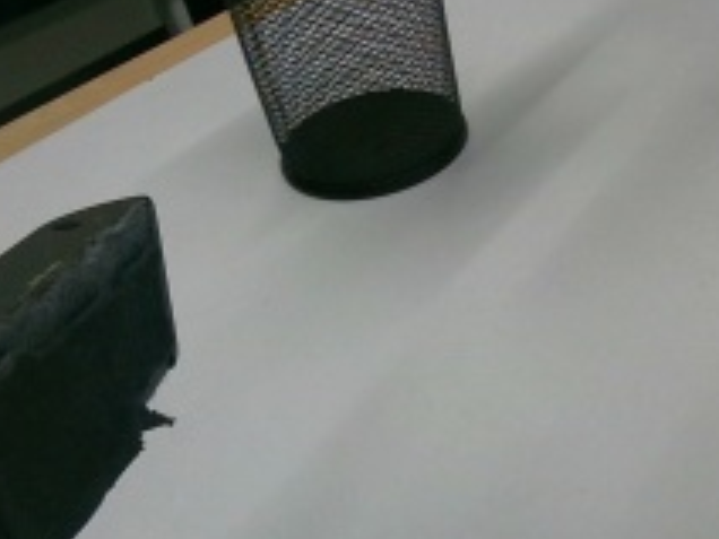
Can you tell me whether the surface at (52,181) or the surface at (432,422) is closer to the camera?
surface at (432,422)
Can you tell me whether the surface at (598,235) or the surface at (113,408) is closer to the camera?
surface at (113,408)
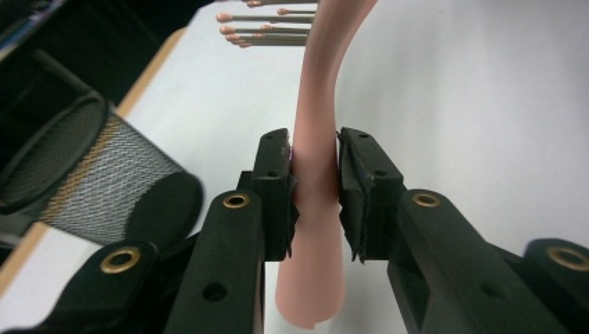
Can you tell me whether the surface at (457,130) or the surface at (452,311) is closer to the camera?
surface at (452,311)
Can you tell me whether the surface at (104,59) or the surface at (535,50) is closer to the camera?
surface at (535,50)
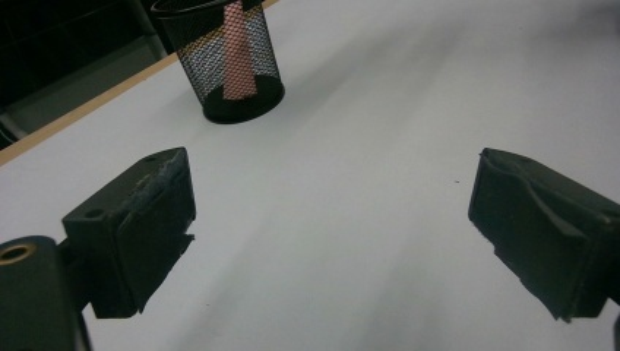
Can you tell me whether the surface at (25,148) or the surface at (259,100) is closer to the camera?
surface at (259,100)
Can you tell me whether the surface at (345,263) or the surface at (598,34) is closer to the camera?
surface at (345,263)
